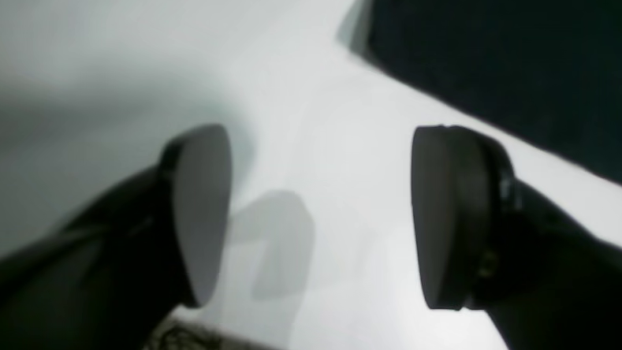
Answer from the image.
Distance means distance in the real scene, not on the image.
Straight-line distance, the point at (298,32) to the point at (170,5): 4.7 cm.
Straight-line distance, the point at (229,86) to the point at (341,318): 9.3 cm.
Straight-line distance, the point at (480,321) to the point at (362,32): 12.6 cm.
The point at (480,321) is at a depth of 17.1 cm.
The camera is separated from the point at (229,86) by 15.5 cm.
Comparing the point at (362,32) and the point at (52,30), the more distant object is the point at (362,32).
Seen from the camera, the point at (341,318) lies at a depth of 15.7 cm.
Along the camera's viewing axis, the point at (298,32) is 16.5 cm out.
